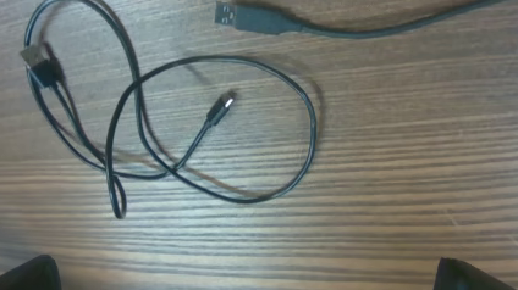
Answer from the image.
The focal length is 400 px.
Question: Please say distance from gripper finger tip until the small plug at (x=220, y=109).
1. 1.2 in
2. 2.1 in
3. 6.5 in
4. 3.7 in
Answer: 3.

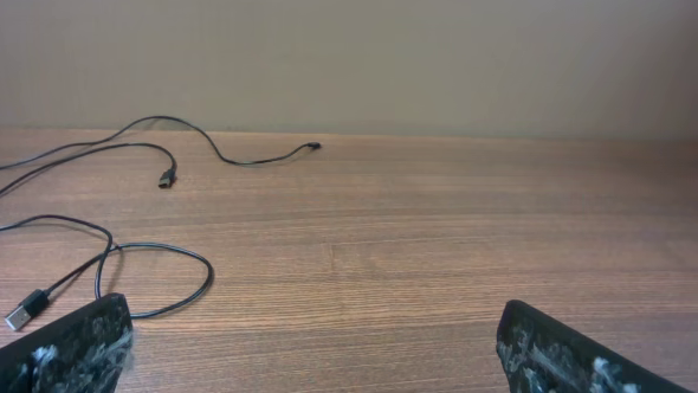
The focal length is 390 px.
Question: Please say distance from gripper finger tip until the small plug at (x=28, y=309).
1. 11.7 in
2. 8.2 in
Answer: 1.

